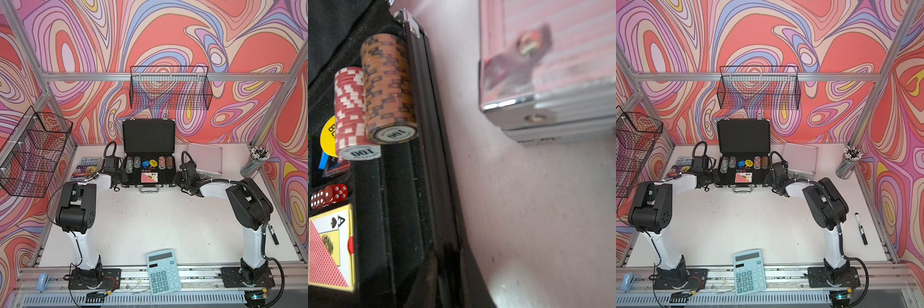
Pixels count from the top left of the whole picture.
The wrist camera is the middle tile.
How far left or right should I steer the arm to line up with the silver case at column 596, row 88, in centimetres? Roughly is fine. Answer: 4 centimetres right
